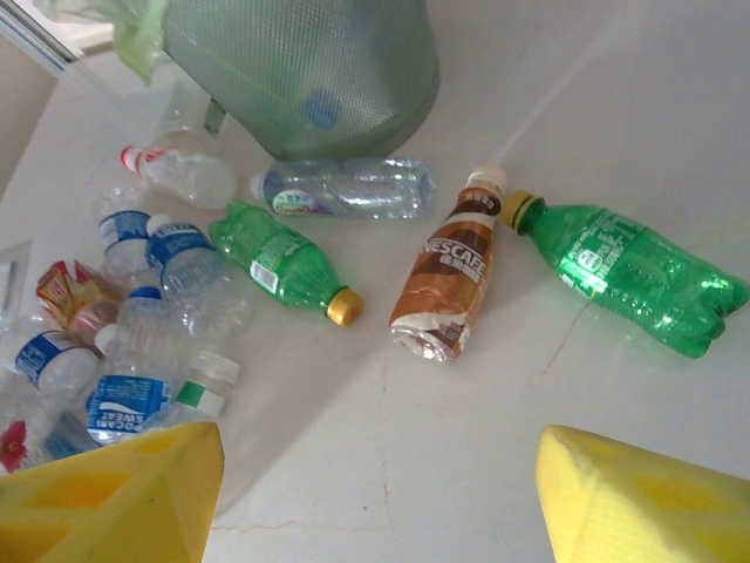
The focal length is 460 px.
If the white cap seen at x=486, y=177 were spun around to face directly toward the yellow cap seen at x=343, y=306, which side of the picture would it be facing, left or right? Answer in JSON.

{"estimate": "left"}

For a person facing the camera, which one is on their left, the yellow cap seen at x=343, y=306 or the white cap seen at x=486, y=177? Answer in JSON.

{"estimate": "the white cap"}

